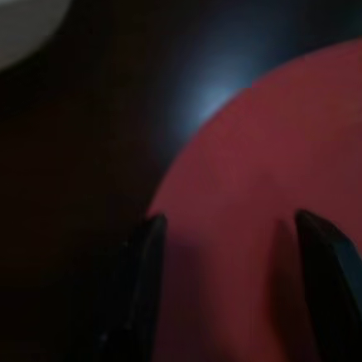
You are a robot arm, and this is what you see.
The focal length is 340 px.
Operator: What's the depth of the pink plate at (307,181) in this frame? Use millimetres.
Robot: Roughly 115 mm.
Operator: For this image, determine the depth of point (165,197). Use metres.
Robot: Around 0.110 m.
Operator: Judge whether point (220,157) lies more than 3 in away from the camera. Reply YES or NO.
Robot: YES
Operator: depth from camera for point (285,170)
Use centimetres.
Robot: 11.6 cm from the camera.
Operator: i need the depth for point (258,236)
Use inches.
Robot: I'd estimate 4.3 in.
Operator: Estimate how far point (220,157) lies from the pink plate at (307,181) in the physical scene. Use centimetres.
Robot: About 3.1 cm apart.
